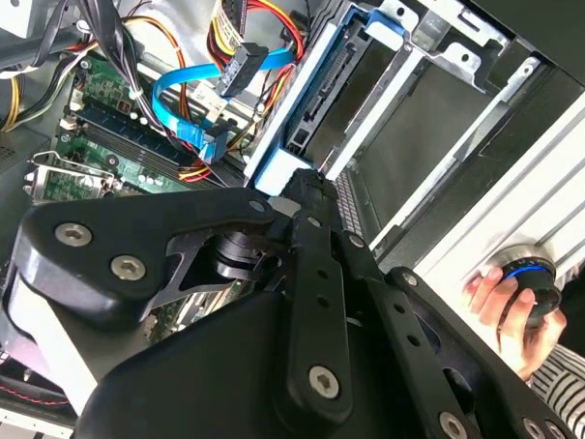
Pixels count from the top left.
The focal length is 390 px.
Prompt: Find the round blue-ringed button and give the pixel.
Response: 528,269

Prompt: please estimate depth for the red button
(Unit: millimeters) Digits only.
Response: not found

